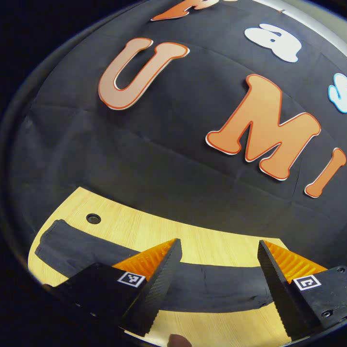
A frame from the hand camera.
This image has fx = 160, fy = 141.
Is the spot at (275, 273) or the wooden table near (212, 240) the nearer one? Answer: the spot at (275, 273)
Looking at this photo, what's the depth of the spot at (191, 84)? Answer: approx. 37.7 centimeters
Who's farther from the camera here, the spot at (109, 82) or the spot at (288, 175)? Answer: the spot at (288, 175)
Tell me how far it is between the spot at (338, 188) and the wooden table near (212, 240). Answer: approx. 77.9 centimeters
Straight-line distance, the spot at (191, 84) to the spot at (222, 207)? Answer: approx. 52.4 centimeters
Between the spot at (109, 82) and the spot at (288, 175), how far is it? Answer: approx. 77.1 centimeters
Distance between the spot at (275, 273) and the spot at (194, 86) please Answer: approx. 48.0 centimeters
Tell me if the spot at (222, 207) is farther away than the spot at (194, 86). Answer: yes
